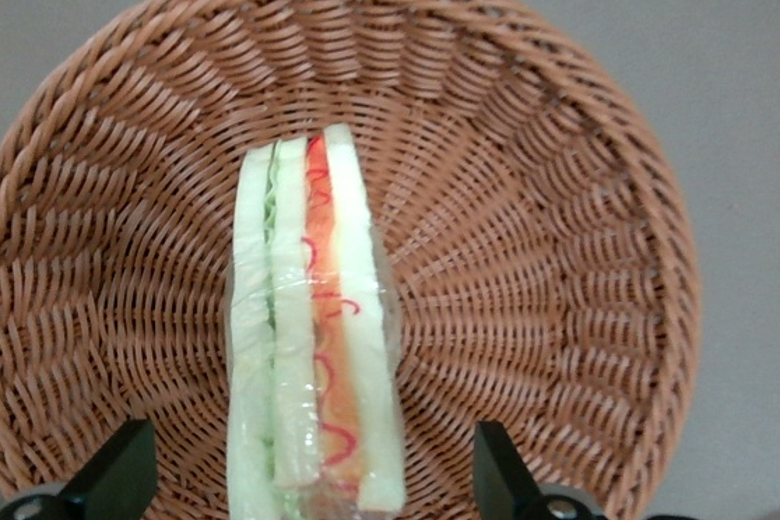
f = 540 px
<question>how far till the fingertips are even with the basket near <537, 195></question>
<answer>9.5 cm</answer>
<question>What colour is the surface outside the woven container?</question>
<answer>The surface outside it is grey.</answer>
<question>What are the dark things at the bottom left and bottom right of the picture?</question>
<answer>The gripper's fingers</answer>
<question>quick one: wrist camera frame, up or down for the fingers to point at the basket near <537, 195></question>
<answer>up</answer>
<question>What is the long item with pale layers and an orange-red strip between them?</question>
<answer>It looks like a sandwich in clear plastic wrapping.</answer>
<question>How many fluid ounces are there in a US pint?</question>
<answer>There are 16 US fluid ounces in a US pint.</answer>
